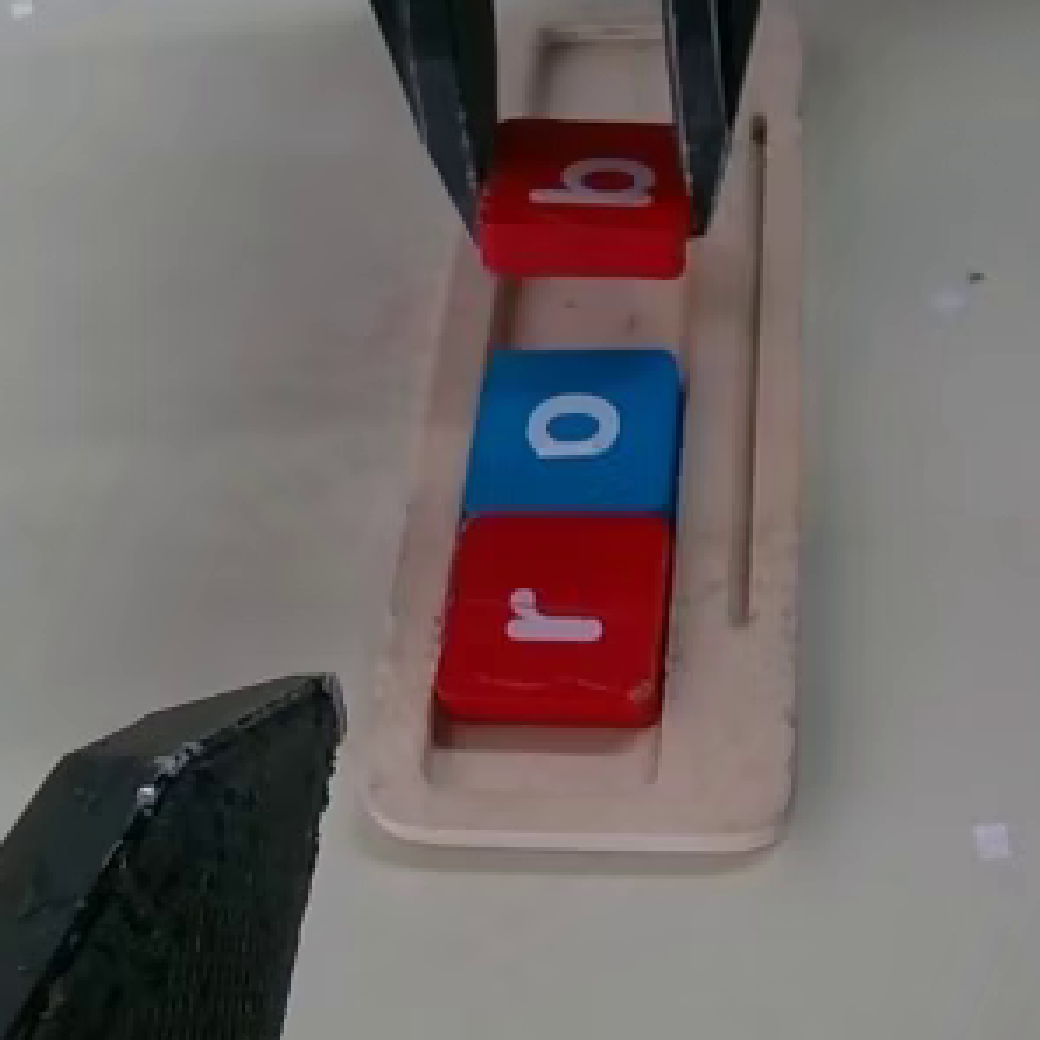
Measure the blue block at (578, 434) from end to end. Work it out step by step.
Actual span ≈ 3.0 cm
Edges: (474, 434), (677, 434)
Span in pixels = 677 - 474 = 203 px
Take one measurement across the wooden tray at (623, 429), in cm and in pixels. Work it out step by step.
Actual span ≈ 5.7 cm
Edges: (425, 425), (800, 434)
Span in pixels = √((800 - 425)² + (434 - 425)²) = 375 px
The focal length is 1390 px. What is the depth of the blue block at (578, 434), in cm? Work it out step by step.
Depth = focal length · actual span / span in pixels = 1390 · 3.0 / 203 = 20.5 cm
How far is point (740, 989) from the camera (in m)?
0.170
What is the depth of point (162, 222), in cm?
23.7
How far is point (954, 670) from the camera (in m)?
0.189
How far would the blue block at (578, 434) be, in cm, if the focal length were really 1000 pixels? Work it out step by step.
Depth = focal length · actual span / span in pixels = 1000 · 3.0 / 203 = 14.8 cm
